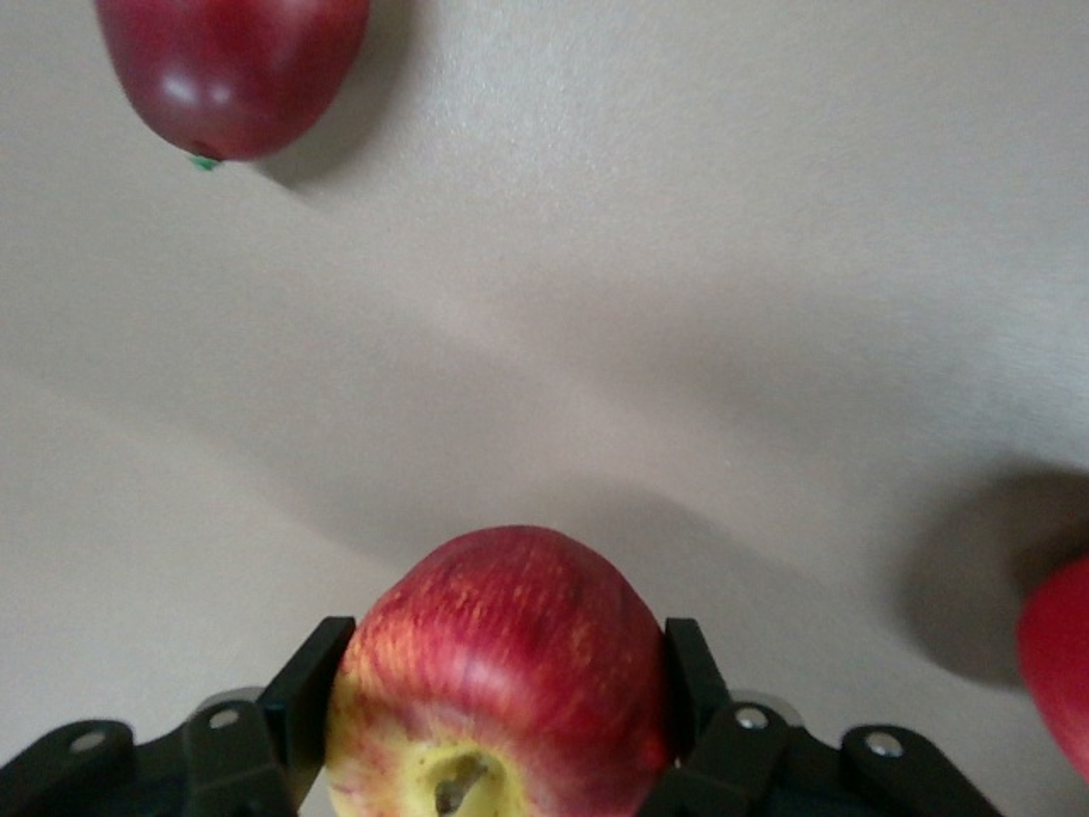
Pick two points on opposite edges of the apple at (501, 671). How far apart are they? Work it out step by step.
Physical size ≈ 6.3 cm
Edges: (337, 671), (666, 671)
Size in pixels = 666 - 337 = 329 px
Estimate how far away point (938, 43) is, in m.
0.174
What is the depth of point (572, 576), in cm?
12.7
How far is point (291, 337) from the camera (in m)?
0.232
